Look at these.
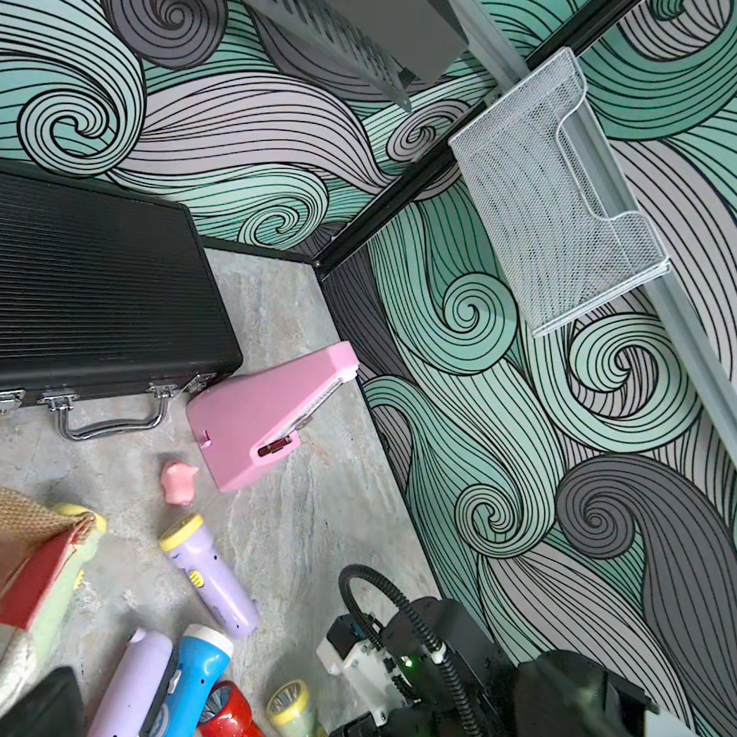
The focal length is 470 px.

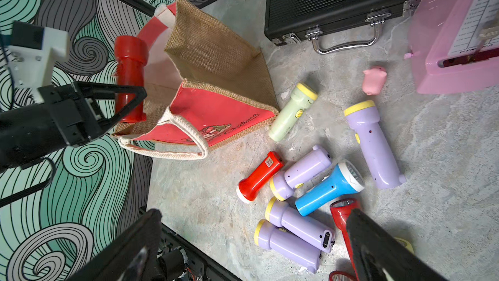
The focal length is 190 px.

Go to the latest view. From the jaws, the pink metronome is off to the right as seen in the photo.
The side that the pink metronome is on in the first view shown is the left.
